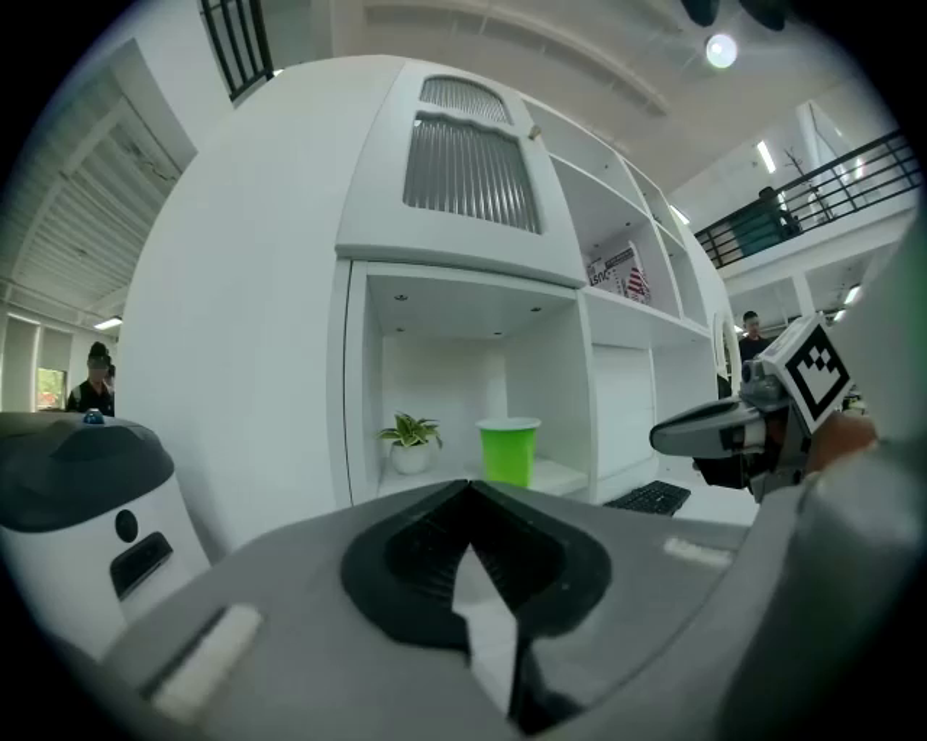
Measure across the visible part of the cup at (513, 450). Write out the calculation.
True span ~ 5.7 cm
Opposite edges: (481, 446), (534, 453)
Span in pixels = sqrt((534 - 481)**2 + (453 - 446)**2) = 53 px
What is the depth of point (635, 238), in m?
0.48
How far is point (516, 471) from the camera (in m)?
0.21
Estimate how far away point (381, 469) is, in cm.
28.0
